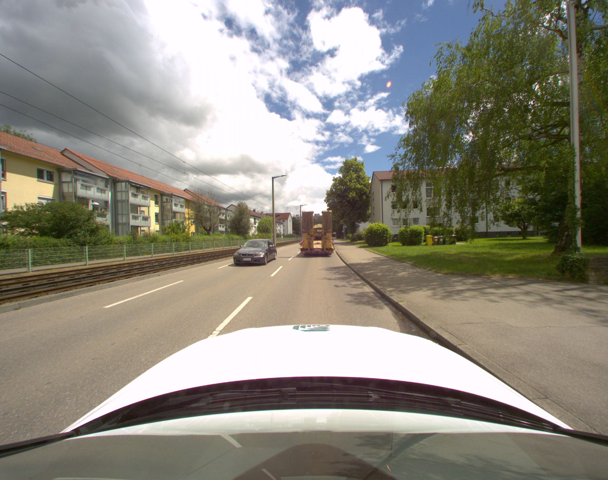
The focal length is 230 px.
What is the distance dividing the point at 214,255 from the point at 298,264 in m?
10.4

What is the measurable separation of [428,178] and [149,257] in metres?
20.5

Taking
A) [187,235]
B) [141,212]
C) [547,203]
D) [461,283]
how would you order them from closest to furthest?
1. [461,283]
2. [547,203]
3. [187,235]
4. [141,212]

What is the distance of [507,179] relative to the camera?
11585 mm

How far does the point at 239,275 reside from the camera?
8750 mm

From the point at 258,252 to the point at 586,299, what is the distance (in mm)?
11571

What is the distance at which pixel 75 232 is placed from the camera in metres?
15.4

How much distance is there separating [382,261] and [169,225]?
89.4ft

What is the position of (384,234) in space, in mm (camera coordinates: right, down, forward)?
(8351, -503, 24965)

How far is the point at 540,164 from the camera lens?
38.3 feet

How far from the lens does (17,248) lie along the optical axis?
12181 mm

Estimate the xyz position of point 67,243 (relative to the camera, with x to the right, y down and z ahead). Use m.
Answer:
(-15.40, 0.31, 14.58)

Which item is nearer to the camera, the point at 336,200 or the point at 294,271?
the point at 294,271

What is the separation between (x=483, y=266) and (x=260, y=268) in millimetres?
9082

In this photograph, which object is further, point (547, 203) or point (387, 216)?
point (387, 216)

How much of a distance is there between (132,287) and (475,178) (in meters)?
13.5

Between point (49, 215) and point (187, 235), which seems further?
point (187, 235)

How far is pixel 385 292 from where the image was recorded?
5.71 metres

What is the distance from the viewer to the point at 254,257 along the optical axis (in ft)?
40.4

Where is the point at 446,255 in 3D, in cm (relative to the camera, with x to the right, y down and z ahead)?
(735, 86, 1205)

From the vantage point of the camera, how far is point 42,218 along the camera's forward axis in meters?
13.9

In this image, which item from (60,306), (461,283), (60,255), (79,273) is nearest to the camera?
(60,306)

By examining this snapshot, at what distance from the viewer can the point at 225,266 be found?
11422 mm
